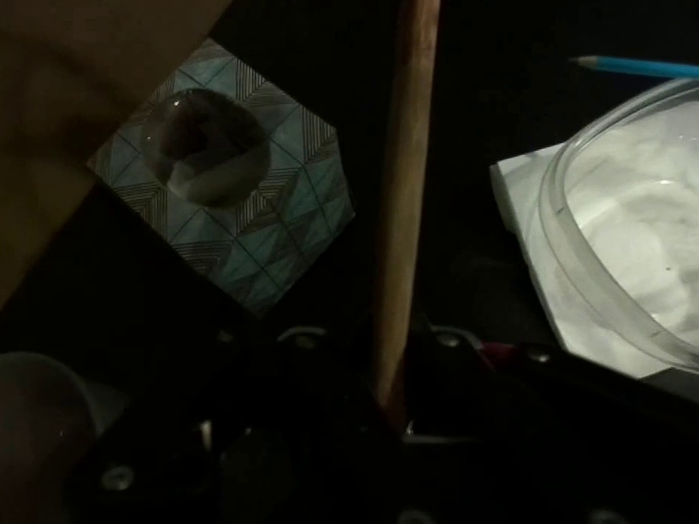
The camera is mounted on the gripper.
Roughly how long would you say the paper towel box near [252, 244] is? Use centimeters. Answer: It comes to about 16.2 cm.
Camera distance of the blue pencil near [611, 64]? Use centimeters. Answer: Estimated at 31.2 cm.
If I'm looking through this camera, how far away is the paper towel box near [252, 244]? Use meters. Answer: 0.317 m from the camera.
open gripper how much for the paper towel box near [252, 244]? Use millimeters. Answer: Around 110 mm across.
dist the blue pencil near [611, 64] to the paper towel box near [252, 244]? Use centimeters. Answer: 23.3 cm
